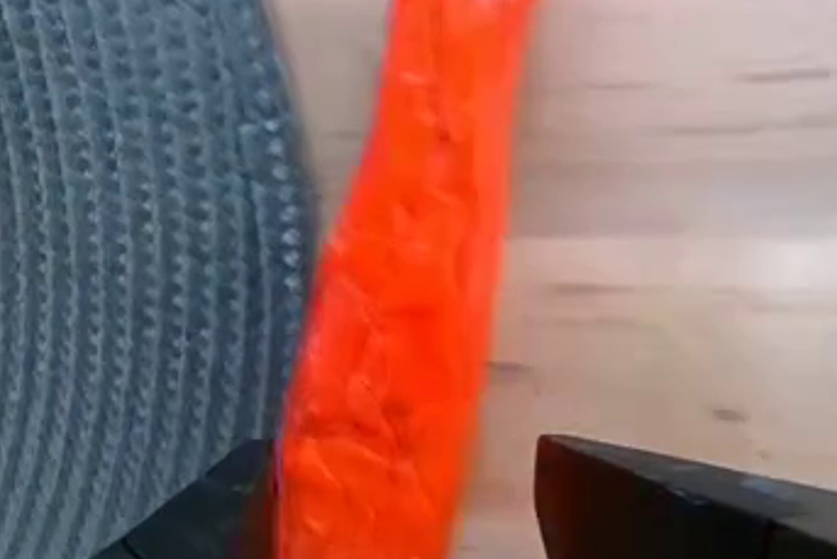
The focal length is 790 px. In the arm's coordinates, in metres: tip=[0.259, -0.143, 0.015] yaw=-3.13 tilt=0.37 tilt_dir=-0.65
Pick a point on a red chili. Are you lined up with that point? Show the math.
Red chili: at (408, 333)
Going straight down, the gripper lands at: (417, 465)
Gap right in the picture: about -0.003 m
Gap up in the picture: about 0.018 m
Picture right, in the arm's axes = (cos(yaw), sin(yaw)) = (cos(-3.13), sin(-3.13)) = (-1.000, -0.012)
Picture up, in the arm's axes = (-sin(yaw), cos(yaw)) = (0.012, -1.000)
Move = gap right * picture right + gap up * picture up = -0.003 * (-1.000, -0.012) + 0.018 * (0.012, -1.000) = (0.003, -0.018) m
New position = tip + move = (0.259, -0.143) + (0.003, -0.018) = (0.262, -0.161) m
Distance to move = sqrt(0.003^2 + (-0.018)^2) = 0.018 m
Lined up (within 0.02 m)? 0.018 < 0.02, so yes
